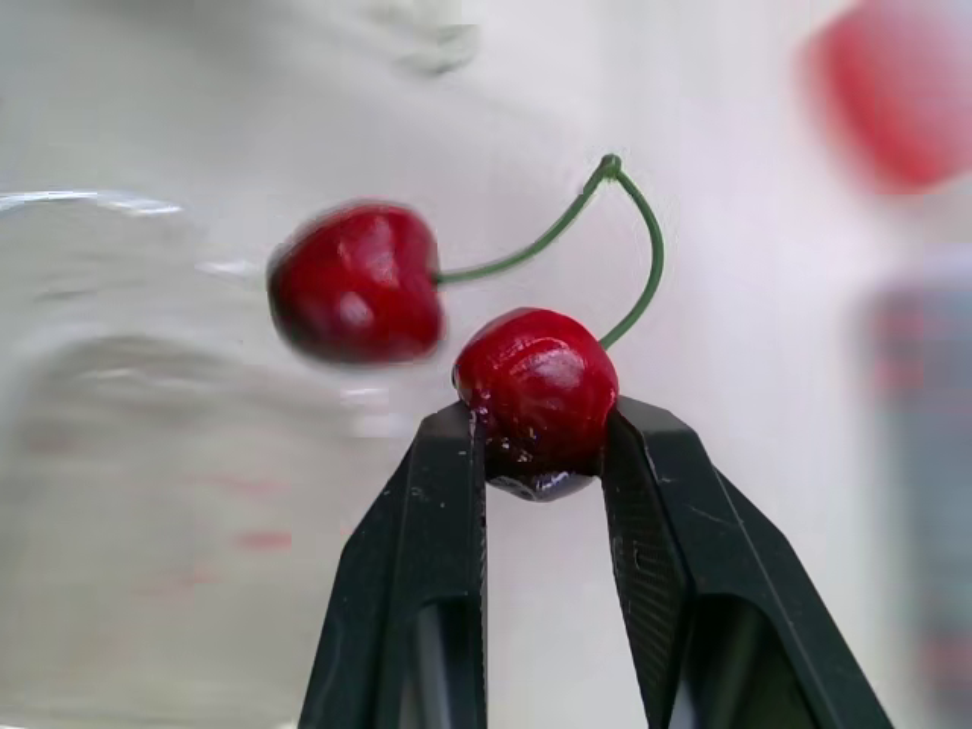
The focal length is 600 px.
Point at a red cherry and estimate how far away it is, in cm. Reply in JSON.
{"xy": [350, 287], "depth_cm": 8.9}
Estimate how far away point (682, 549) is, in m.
0.062
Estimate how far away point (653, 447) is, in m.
0.075
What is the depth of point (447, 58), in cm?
30.4
